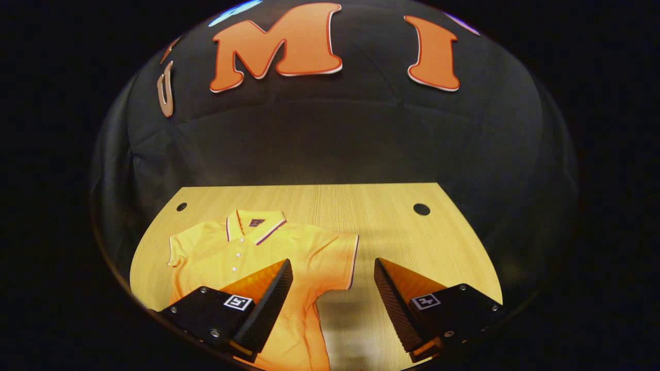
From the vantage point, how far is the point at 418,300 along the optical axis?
0.201 feet

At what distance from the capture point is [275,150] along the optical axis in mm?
433

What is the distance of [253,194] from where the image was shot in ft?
1.642

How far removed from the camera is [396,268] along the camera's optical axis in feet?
0.385

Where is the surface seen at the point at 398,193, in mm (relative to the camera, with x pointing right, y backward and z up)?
(213, -490, -12)

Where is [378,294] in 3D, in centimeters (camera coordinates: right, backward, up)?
(8.7, -23.3, -21.5)

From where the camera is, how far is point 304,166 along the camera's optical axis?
18.68 inches

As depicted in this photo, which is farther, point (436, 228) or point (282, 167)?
point (282, 167)

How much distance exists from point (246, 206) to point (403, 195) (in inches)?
18.95

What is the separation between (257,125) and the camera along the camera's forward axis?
375mm

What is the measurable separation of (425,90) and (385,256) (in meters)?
0.448

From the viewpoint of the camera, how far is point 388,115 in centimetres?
34.8

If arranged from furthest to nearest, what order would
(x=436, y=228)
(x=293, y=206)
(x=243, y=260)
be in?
(x=293, y=206) > (x=436, y=228) > (x=243, y=260)

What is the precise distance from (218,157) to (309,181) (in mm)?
324

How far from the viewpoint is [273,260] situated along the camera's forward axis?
0.297 m

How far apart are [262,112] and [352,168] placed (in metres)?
0.309

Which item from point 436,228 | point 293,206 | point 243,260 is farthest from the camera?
point 293,206

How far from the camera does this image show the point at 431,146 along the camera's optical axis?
401mm

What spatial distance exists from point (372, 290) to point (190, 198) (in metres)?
0.679

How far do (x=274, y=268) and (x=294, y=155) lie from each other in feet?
1.248

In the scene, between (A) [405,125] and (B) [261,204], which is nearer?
(A) [405,125]

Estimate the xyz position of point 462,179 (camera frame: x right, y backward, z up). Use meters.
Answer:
(0.492, -0.474, 0.047)

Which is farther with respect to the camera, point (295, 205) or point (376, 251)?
point (295, 205)
